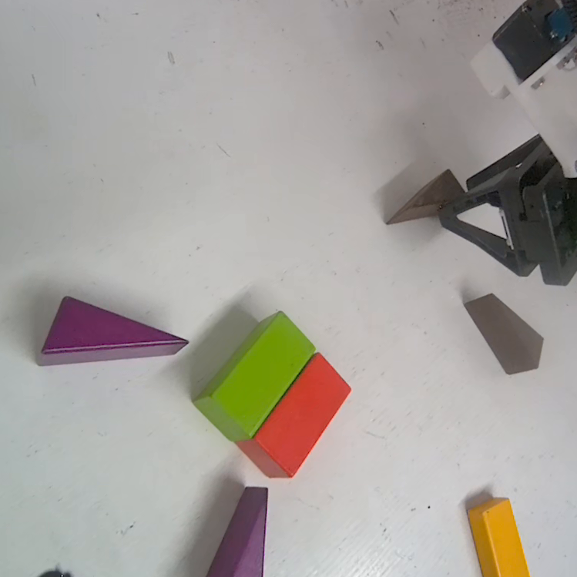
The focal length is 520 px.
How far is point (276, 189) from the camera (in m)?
0.340
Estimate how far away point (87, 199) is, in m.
0.276
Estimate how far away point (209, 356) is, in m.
0.288
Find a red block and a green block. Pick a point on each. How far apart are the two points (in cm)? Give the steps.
Red block: pixel (294, 427), depth ≈ 27.2 cm
Green block: pixel (238, 397), depth ≈ 26.1 cm
Gap across the image ≈ 3.2 cm
Depth gap = 27.2 − 26.1 = 1.1 cm
Total distance = √(gap across the image² + depth gap²) = √(3.2² + 1.1²) = 3.4 cm
